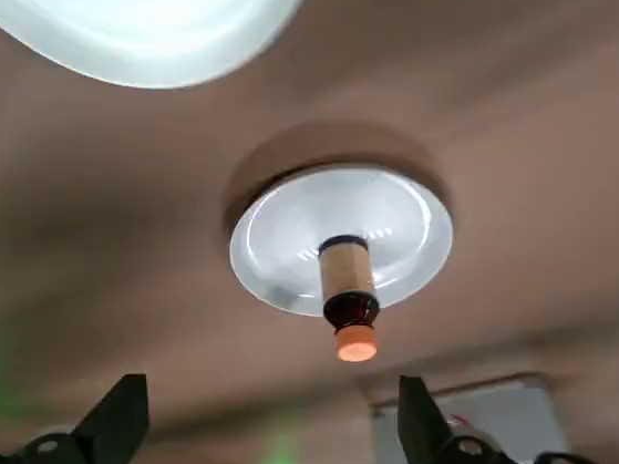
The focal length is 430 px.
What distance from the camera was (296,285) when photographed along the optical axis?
0.41 meters

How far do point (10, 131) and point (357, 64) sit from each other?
231 millimetres

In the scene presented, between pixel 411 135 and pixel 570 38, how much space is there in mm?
105

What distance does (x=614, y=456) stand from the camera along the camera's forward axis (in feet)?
3.15

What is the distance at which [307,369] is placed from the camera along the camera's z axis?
563 mm

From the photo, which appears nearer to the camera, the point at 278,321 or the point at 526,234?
the point at 526,234

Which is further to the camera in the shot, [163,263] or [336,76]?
[163,263]

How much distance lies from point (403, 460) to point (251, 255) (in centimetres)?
41.9

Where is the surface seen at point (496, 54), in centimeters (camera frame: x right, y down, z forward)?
(11.2, -10.6, 26.1)

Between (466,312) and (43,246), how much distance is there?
428 millimetres

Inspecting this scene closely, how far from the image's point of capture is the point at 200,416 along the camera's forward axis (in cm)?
67.2

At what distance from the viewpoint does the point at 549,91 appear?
28.2 centimetres

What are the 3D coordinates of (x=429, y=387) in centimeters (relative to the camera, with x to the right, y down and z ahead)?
(17.4, 22.7, 62.3)

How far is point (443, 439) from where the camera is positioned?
0.340 ft

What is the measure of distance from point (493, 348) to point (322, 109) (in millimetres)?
413

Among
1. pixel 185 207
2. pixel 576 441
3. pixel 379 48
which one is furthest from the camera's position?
pixel 576 441

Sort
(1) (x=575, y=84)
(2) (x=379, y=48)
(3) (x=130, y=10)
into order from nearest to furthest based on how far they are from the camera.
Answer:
(3) (x=130, y=10) < (2) (x=379, y=48) < (1) (x=575, y=84)

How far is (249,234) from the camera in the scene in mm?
354

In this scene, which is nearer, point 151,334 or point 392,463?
point 151,334

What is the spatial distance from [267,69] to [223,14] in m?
0.04

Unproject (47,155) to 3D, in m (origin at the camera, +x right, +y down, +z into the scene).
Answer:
(-0.185, -0.054, 0.297)

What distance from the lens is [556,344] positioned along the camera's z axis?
0.55 meters

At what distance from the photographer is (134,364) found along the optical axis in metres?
0.53
